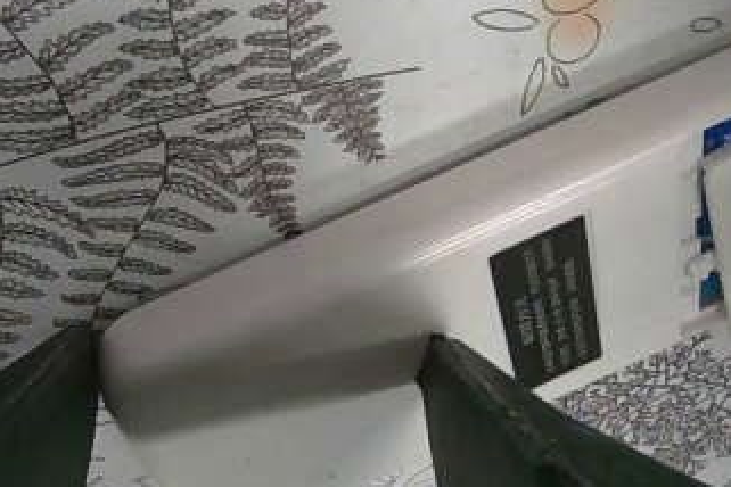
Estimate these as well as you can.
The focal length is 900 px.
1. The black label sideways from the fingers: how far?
right 2 inches
